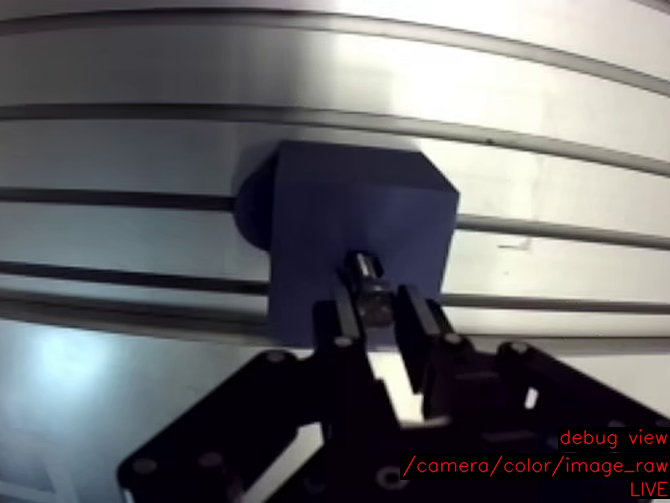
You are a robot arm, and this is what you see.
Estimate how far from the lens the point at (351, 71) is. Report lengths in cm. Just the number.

24.6

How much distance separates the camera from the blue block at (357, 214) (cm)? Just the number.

20.6

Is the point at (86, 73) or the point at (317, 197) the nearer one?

point at (317, 197)

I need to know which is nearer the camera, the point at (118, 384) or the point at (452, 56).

point at (452, 56)

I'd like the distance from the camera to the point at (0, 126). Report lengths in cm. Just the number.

24.0

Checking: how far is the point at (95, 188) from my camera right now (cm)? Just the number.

26.1

